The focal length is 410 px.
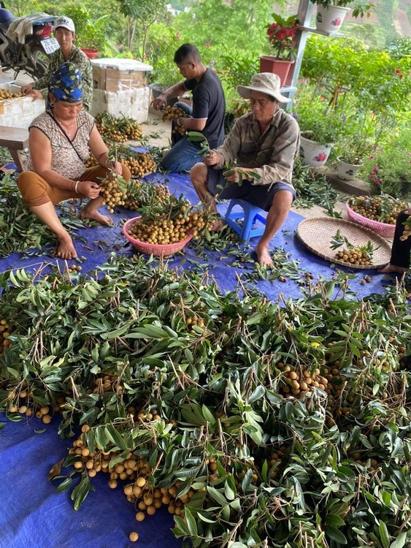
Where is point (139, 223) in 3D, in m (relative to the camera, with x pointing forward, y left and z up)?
(2.78, 0.45, 0.34)

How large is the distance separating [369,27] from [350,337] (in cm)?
813

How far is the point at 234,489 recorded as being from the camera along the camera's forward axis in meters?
1.22

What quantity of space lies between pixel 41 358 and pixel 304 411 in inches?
38.7

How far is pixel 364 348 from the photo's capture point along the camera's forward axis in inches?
65.3

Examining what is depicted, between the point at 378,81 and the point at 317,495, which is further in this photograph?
the point at 378,81

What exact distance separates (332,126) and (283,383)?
3857 millimetres

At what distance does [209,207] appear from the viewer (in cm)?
281

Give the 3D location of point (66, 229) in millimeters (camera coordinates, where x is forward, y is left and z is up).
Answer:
(2925, 994, 317)

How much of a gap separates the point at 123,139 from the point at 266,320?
11.2 feet

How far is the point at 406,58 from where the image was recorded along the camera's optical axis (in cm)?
458

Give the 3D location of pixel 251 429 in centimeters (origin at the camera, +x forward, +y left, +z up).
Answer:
(134, -15, -51)

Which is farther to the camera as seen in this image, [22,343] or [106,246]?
[106,246]

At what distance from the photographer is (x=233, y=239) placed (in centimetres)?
318

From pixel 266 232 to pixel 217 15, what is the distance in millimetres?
11098

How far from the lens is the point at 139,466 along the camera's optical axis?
1.38 m

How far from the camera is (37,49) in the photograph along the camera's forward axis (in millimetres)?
4454

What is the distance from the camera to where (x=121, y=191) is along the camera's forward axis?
273 cm

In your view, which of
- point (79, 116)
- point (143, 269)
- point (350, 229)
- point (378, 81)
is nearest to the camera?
point (143, 269)

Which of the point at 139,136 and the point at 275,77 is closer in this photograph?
the point at 275,77

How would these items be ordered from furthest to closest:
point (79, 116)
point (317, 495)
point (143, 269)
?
point (79, 116)
point (143, 269)
point (317, 495)

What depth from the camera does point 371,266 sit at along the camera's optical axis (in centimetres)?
299

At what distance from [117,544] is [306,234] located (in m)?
2.60
